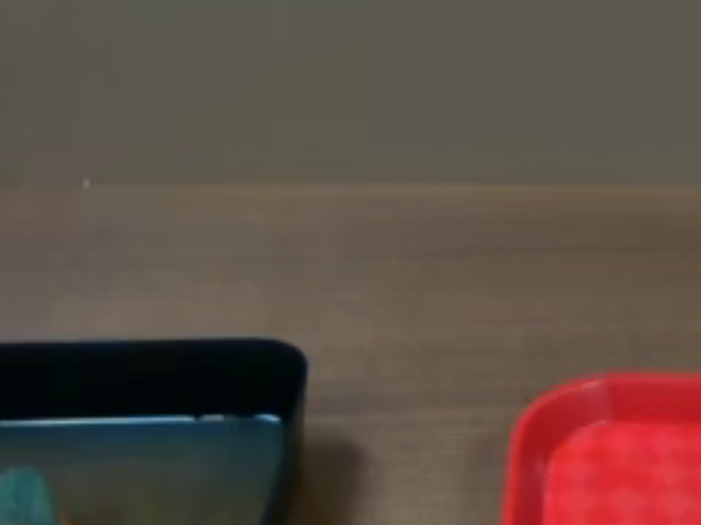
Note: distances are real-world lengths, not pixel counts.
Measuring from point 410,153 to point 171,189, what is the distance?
0.151 m

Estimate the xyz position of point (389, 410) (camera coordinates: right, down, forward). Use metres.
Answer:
(0.017, 0.062, 0.414)

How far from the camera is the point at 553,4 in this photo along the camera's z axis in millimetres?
560

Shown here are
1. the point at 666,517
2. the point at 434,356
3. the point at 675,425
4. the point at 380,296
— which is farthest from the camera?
the point at 380,296

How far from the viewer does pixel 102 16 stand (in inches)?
24.03

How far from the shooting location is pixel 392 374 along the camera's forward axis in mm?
436

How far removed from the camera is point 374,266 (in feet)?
1.730

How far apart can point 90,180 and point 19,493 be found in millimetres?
352

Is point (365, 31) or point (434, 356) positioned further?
point (365, 31)

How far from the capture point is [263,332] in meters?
0.479

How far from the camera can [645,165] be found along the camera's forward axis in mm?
596

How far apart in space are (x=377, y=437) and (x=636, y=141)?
29.3 centimetres

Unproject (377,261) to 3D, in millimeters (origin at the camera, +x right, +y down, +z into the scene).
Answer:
(16, -1, 534)

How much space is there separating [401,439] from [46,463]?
0.442ft

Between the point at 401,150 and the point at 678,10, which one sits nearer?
the point at 678,10

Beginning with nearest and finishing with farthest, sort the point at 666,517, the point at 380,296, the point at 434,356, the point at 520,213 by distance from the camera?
the point at 666,517 → the point at 434,356 → the point at 380,296 → the point at 520,213

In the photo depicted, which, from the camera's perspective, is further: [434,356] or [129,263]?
[129,263]

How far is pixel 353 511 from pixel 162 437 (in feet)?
0.291

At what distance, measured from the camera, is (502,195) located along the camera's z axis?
0.596m

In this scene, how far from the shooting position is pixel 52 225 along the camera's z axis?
612 millimetres

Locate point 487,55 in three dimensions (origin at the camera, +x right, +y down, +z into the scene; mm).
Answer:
(83, -124, 580)

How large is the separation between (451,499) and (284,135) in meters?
0.325

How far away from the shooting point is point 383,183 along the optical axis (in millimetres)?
628
